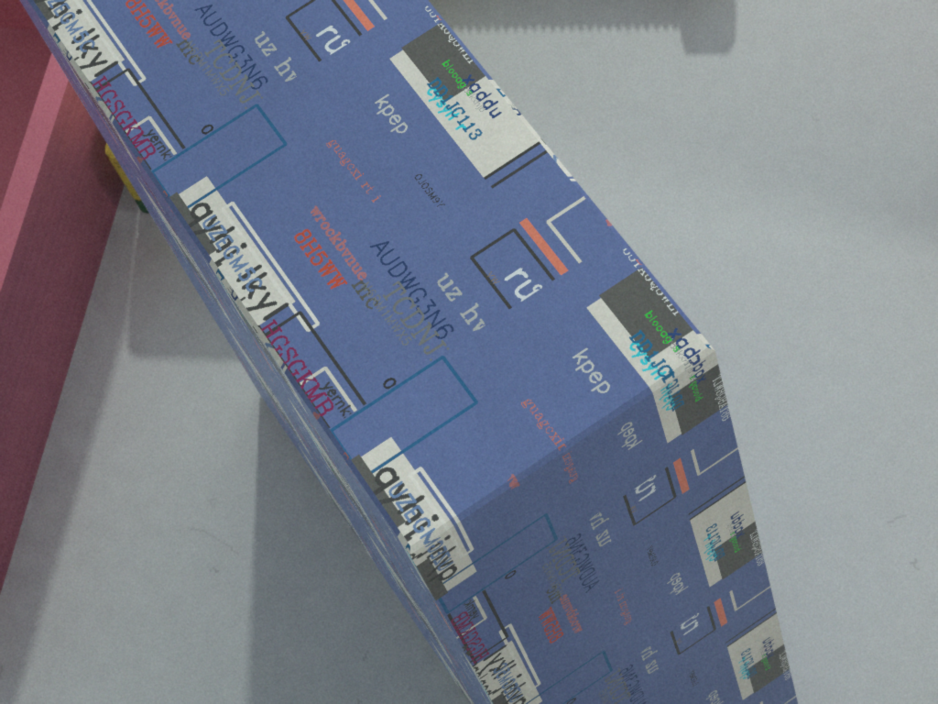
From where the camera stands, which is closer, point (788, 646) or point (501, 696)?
point (501, 696)

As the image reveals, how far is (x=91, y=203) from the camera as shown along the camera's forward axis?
64.7 centimetres

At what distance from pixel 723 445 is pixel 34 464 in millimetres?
274

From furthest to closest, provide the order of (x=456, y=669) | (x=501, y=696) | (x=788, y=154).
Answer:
(x=788, y=154)
(x=456, y=669)
(x=501, y=696)

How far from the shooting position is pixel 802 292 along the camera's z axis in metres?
0.609

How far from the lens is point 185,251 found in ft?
1.566

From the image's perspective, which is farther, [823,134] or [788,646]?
[823,134]

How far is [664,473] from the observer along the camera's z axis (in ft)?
1.303

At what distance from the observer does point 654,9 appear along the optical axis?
2.161 ft

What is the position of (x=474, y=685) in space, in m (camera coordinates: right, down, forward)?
(0.001, 0.063, 0.459)

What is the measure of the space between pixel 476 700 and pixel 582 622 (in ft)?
0.299

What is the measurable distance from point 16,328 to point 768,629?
22.8 centimetres

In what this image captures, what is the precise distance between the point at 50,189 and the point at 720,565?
25.3 centimetres

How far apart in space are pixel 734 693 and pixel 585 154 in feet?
0.640

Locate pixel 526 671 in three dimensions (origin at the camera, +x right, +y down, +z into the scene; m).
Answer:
(0.010, 0.056, 0.425)

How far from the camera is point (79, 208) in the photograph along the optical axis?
2.099 feet

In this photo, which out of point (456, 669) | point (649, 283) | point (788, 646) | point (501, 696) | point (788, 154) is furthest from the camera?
point (788, 154)

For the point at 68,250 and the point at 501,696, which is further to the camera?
the point at 68,250

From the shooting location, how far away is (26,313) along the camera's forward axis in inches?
24.21

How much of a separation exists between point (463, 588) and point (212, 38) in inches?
4.26

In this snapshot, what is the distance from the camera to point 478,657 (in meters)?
0.410

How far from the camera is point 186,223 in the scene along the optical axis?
1.329ft

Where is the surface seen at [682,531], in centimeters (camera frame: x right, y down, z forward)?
(3.7, 3.1, 41.8)
